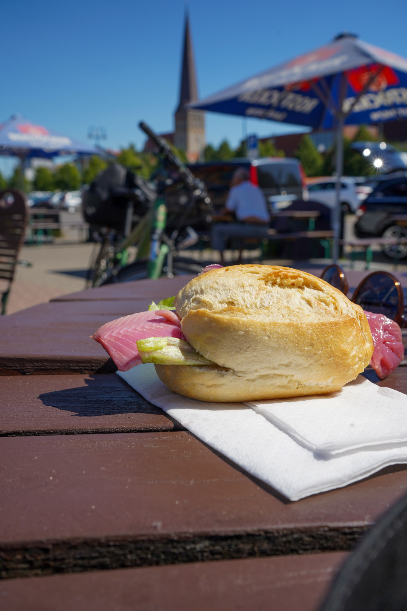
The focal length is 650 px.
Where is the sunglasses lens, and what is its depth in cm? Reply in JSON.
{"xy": [379, 296], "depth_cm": 66.0}
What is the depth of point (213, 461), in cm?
48.2
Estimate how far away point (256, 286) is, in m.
0.56
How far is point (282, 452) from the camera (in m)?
0.48
